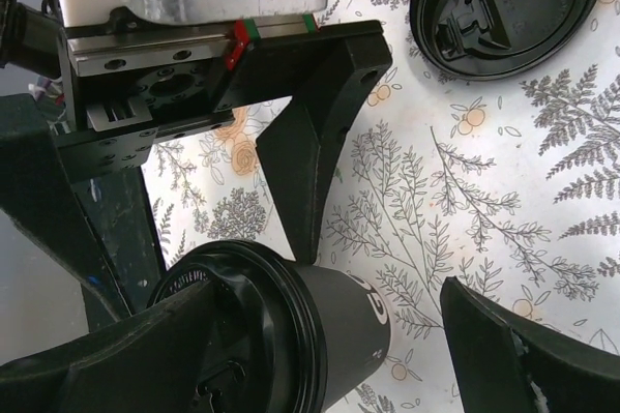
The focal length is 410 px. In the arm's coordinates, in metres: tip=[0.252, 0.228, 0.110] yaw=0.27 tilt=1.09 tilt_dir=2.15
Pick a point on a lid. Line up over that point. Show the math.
Lid: pixel (481, 32)
Going straight down, the gripper lands at: (417, 291)
Error right in the image ≈ 0.043 m
Error up in the image ≈ 0.138 m
Image right, in the arm's axes = (cos(yaw), sin(yaw)) = (cos(0.27), sin(0.27)) = (0.964, 0.267)
Image up, in the arm's axes = (-sin(yaw), cos(yaw)) = (-0.267, 0.964)
Move = error right × image right + error up × image up = 0.043 × (0.964, 0.267) + 0.138 × (-0.267, 0.964) = (0.005, 0.145) m
New position = tip + move = (0.252, 0.228) + (0.005, 0.145) = (0.257, 0.373) m
Distance to move = √(0.005² + 0.145²) = 0.145 m
Lined up before the move (within 0.02 m)? 0.145 ≥ 0.02, so no
